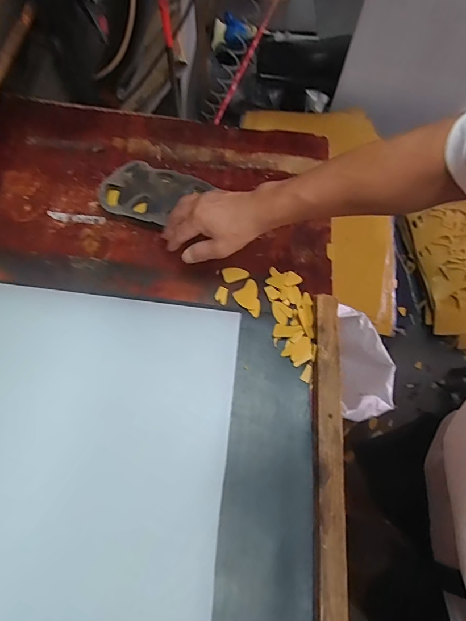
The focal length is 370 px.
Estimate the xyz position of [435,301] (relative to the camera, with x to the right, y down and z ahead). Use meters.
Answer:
(0.741, -0.032, 1.345)

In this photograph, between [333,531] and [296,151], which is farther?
[296,151]

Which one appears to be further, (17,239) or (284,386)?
(17,239)

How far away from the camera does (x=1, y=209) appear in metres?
0.590

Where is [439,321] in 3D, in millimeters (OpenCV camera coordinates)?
(770, 41, 1371)

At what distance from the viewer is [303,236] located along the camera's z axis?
2.005 feet

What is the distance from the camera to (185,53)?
4.903ft

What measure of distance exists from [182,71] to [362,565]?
1831 millimetres

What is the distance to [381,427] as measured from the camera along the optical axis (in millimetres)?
1327

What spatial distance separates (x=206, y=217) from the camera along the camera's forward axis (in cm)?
47.2

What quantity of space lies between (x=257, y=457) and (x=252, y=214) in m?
0.316

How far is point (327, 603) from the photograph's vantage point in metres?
0.399

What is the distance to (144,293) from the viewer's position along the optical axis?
0.555m

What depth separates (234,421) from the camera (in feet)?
1.623

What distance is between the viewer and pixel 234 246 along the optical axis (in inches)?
19.00

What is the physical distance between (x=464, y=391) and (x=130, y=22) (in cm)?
158.9

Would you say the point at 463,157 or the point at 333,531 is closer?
the point at 463,157

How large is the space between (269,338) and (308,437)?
14.6 cm

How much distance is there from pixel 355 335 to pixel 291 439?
1.988 ft

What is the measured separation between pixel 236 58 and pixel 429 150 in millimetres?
1480

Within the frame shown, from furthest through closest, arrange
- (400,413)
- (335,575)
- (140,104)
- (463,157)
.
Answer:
(140,104)
(400,413)
(335,575)
(463,157)

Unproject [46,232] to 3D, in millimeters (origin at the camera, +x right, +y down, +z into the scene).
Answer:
(-295, -124, 582)

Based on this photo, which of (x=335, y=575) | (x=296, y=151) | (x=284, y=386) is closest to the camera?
(x=335, y=575)
